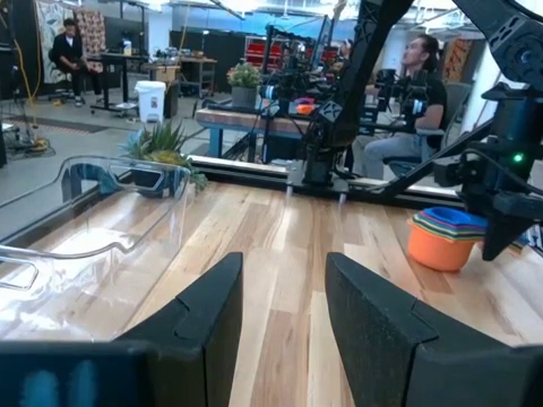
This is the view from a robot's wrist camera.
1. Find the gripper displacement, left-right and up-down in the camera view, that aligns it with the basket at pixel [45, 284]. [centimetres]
18.8 cm to the left, 11.1 cm down.
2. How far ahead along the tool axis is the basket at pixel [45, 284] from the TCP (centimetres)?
16.9 cm.
